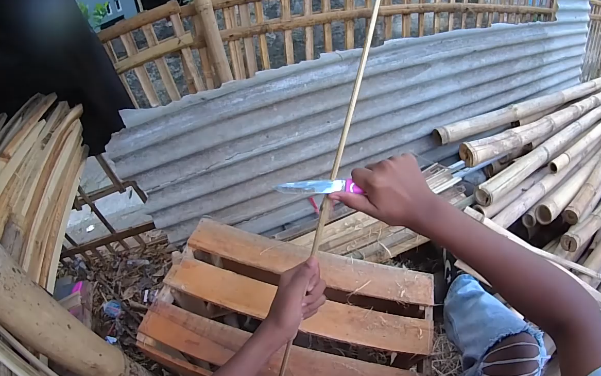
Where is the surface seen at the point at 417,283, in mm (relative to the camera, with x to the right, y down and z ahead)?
(268, 225, 673)

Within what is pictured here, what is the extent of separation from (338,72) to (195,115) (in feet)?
1.500

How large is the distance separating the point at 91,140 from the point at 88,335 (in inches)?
32.10

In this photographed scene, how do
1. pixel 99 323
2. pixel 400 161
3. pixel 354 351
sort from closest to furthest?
pixel 400 161 < pixel 354 351 < pixel 99 323

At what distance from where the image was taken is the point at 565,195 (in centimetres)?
79.3

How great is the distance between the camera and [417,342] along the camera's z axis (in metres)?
0.566

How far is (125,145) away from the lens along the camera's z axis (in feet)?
2.810

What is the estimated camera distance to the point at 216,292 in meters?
0.615

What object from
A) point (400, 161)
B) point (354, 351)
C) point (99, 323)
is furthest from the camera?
point (99, 323)

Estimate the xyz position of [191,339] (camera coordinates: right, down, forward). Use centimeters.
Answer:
(-20.7, 29.3, 53.2)

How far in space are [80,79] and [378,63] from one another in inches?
37.44

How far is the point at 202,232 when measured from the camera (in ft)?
2.373

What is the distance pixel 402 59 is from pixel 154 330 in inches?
40.87

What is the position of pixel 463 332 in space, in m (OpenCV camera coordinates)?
(0.317, 0.292, 0.520)

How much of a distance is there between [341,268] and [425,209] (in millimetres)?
368

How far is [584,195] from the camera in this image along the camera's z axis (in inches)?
29.89

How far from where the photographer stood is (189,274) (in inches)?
24.74

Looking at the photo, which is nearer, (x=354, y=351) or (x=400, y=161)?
(x=400, y=161)

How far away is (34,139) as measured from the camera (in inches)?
24.06

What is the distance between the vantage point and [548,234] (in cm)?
88.1

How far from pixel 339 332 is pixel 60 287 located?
2.039ft
